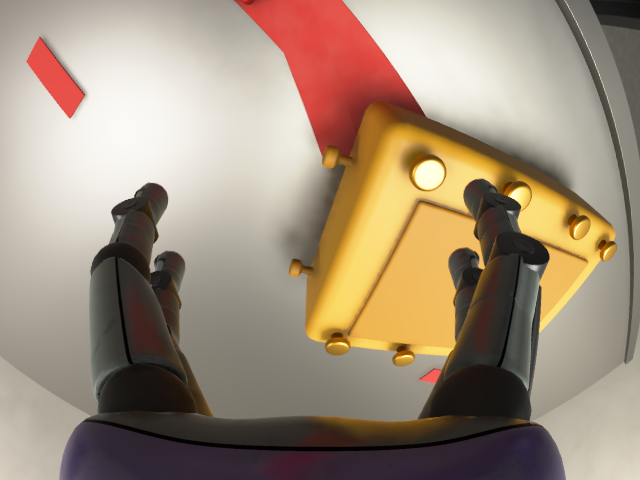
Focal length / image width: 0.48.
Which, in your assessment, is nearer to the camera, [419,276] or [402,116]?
[402,116]

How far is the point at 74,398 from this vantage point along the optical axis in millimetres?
969

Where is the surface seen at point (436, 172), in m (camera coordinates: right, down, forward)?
(0.093, -0.054, 0.230)

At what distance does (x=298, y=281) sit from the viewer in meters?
0.503

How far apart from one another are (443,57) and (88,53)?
1.509ft

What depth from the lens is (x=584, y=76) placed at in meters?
0.286

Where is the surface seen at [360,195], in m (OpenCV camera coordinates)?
(0.037, -0.041, 0.280)

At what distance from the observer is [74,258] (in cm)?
47.6

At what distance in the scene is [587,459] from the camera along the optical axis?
107.2 centimetres

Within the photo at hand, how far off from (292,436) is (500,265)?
6.3 centimetres

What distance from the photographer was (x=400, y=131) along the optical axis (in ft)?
0.778

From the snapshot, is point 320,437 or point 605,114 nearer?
point 320,437

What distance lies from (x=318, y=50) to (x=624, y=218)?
27.19 inches

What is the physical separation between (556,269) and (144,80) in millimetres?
582

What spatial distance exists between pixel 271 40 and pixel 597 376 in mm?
1745

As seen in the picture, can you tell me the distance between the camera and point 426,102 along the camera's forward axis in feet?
1.100

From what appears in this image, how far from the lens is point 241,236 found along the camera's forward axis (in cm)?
44.9

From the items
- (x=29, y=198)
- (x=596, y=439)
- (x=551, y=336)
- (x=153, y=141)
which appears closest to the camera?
(x=153, y=141)

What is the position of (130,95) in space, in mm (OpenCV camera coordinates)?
(-248, -189, 318)

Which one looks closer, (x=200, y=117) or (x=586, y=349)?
(x=200, y=117)

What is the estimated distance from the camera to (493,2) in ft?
0.823

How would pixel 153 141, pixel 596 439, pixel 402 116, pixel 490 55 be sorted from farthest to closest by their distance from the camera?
pixel 596 439 > pixel 153 141 > pixel 490 55 > pixel 402 116

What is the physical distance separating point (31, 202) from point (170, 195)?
334mm
